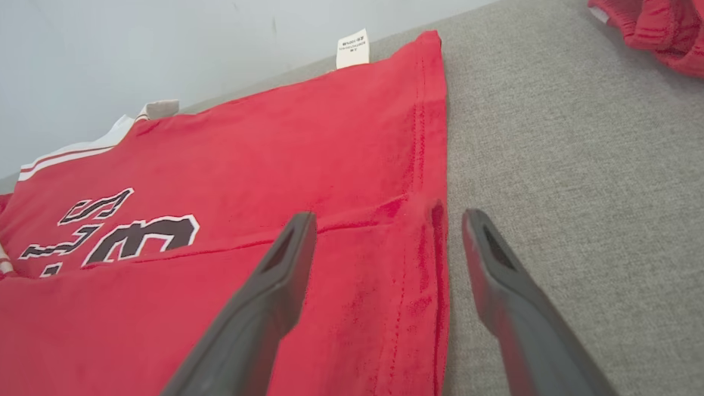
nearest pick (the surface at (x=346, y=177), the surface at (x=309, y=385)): the surface at (x=309, y=385)
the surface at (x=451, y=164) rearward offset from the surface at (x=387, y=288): 2.9 centimeters
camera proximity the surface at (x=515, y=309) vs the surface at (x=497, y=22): the surface at (x=515, y=309)
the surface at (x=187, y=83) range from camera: 57.2 centimeters
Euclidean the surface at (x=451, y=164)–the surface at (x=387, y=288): 7.2 centimeters
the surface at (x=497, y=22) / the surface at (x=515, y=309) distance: 27.2 centimeters
